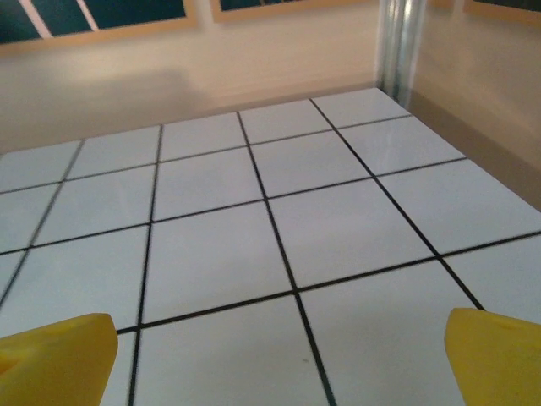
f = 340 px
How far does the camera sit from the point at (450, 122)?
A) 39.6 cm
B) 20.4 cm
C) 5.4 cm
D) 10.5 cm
A
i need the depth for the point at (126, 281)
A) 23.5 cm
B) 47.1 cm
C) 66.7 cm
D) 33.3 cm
A
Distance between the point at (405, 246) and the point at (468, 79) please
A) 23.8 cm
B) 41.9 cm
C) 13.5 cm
A
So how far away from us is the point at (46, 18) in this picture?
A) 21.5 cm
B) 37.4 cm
B
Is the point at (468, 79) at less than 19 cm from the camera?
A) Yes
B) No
B
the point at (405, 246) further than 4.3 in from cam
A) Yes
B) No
A
